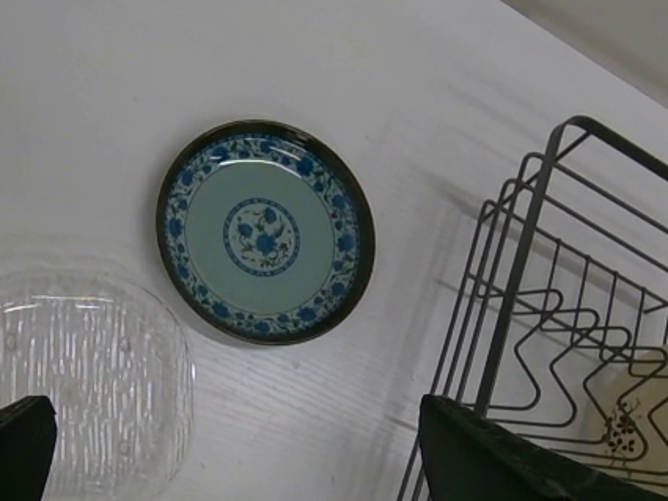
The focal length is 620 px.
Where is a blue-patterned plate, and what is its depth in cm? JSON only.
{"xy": [263, 214], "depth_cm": 41.2}
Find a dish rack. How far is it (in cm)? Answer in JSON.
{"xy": [554, 316], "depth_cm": 48.3}
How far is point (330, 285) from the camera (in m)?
0.418
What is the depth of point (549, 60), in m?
0.516
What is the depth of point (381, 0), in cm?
46.8
